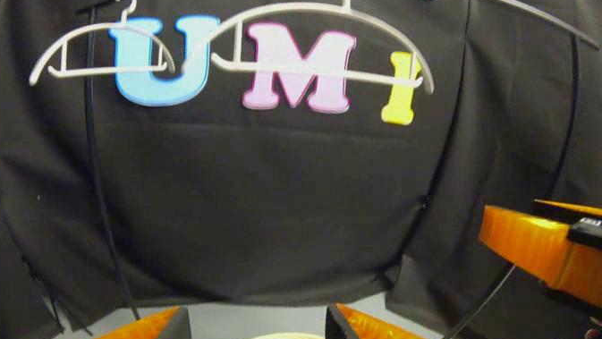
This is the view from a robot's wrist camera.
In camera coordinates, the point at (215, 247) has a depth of 998 millimetres.
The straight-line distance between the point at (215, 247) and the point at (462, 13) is 1551 millimetres.
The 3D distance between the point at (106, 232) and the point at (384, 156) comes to 1003 millimetres.
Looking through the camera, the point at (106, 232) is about 608 millimetres away.
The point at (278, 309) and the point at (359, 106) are 1053 millimetres apart.
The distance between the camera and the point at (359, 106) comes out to 985 millimetres.
